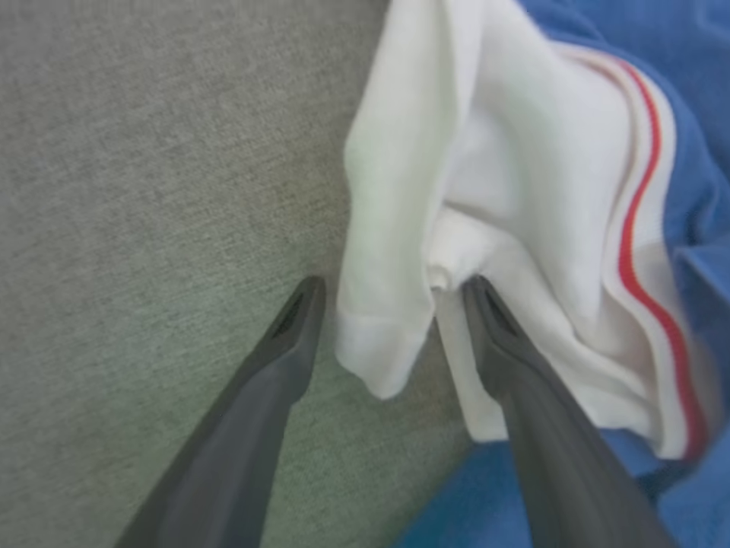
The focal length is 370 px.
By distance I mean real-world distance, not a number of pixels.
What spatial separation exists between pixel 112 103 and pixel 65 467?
0.100m

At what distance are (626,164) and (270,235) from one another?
0.290 feet

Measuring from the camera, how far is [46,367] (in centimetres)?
10.0

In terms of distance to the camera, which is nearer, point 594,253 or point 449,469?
point 594,253

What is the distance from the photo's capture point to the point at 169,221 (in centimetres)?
9.7

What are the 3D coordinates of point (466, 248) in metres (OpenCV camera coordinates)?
(0.025, -0.007, 0.091)

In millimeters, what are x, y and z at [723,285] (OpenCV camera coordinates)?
(79, 3, 76)

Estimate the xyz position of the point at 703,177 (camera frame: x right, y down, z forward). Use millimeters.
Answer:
(82, -23, 84)

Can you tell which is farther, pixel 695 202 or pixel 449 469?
pixel 449 469

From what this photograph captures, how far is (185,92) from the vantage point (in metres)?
0.094

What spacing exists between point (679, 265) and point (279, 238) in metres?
0.098

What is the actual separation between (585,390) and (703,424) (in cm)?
2.8

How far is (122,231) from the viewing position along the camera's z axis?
0.318 feet

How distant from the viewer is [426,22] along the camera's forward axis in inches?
2.74

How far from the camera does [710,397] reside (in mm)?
84

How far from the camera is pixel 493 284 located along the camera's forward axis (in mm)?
96

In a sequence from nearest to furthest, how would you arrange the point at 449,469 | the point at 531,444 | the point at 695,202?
the point at 531,444 → the point at 695,202 → the point at 449,469

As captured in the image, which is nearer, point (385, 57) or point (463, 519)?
point (385, 57)

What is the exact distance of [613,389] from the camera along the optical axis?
0.298ft

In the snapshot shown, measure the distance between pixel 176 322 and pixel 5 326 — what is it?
0.047m

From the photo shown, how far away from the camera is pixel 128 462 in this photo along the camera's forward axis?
10.4 cm

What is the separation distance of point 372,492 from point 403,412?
0.026m

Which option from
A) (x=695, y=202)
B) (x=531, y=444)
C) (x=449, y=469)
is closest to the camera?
(x=531, y=444)
